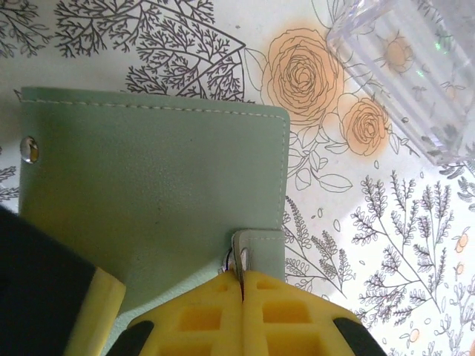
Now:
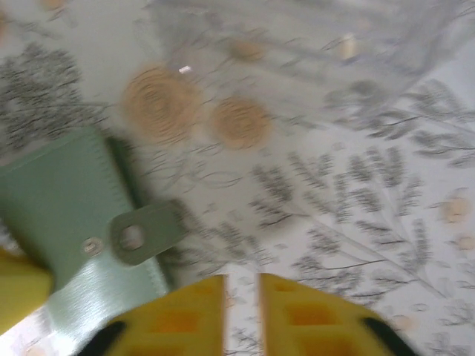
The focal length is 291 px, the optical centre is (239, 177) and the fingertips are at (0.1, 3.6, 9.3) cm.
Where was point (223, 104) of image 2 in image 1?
[361, 102]
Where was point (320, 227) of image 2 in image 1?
[391, 247]
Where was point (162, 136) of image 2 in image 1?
[297, 115]
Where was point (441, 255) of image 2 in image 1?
[447, 278]
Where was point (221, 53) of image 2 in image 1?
[376, 50]
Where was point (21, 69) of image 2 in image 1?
out of view
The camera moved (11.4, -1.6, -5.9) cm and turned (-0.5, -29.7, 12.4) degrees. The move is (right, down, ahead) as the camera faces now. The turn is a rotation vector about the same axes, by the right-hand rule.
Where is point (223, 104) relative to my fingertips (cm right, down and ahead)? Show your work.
Match in image 1: (361, 102)
Lens distortion: small
Corrected for the turn = (361, 102) rotated by (0.5, 29.7, -12.4) degrees = (581, 5)
Shift in x = 581 - 223 = 358 px
Pixels from centre = 581 - 239 = 342 px
Depth = (focal length * move right - pixels from centre * move ahead) / shift = (291 * 11.4 - 342 * (-5.9)) / 358 = (3317.4 - (-2017.8)) / 358 = 5335.2 / 358 = 14.9 cm
Right of the camera = (x - centre x) * depth / focal length = (223 - 239) * 14.9 / 291 = -0.8 cm
Down from the camera = (y - centre y) * depth / focal length = (104 - 177) * 14.9 / 291 = -3.7 cm
Offset = (right, down, depth) - fingertips = (-0.8, -3.7, 14.9) - (0.1, 3.6, 9.3) = (-0.9, -7.3, 5.6) cm
Between the fingers? no
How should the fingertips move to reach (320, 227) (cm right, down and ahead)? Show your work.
Match in image 1: (391, 247)
Lens distortion: small
Corrected for the turn = (391, 247) rotated by (0.5, 29.7, -12.4) degrees = (715, 209)
Shift in x = 715 - 320 = 395 px
Pixels from centre = 715 - 239 = 476 px
Depth = (focal length * move right - pixels from centre * move ahead) / shift = (291 * 11.4 - 476 * (-5.9)) / 395 = (3317.4 - (-2808.4)) / 395 = 6125.8 / 395 = 15.5 cm
Right of the camera = (x - centre x) * depth / focal length = (320 - 239) * 15.5 / 291 = 4.3 cm
Down from the camera = (y - centre y) * depth / focal length = (227 - 177) * 15.5 / 291 = 2.7 cm
Offset = (right, down, depth) - fingertips = (4.3, 2.7, 15.5) - (0.1, 3.6, 9.3) = (4.2, -0.9, 6.2) cm
Between the fingers? no
